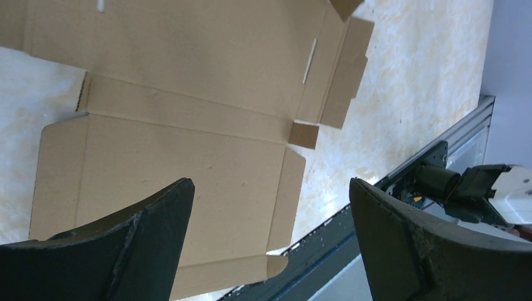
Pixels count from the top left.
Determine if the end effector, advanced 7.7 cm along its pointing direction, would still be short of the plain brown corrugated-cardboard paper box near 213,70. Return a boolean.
true
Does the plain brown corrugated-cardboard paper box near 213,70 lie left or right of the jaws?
It's left for the plain brown corrugated-cardboard paper box near 213,70.
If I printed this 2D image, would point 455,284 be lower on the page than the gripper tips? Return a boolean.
True.
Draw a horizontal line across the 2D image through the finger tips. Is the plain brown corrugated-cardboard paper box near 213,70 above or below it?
The plain brown corrugated-cardboard paper box near 213,70 appears above the finger tips in the 2D image.
